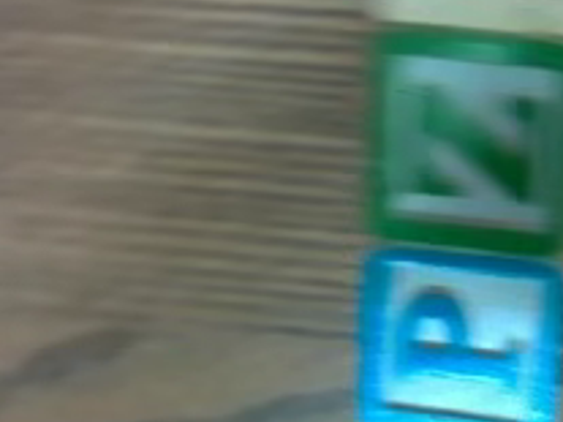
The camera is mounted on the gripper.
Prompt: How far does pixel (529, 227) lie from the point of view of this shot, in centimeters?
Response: 12.2 cm

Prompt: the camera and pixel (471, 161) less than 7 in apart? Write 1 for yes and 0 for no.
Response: 1

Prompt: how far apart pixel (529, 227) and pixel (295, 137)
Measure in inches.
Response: 2.1 in

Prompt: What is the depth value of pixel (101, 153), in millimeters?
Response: 173 mm

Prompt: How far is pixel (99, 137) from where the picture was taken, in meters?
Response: 0.172 m

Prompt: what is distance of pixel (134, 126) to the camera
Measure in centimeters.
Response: 17.0 cm

